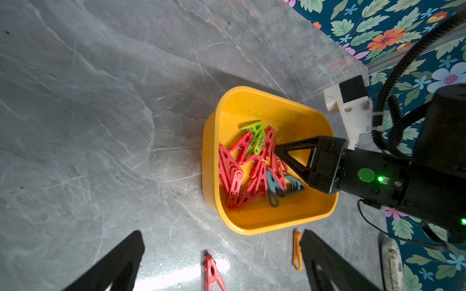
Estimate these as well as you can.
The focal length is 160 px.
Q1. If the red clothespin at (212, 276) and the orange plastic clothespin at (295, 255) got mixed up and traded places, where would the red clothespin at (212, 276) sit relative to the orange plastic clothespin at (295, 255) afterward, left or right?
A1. right

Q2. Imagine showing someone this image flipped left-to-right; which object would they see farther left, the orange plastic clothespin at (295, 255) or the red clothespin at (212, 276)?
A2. the orange plastic clothespin

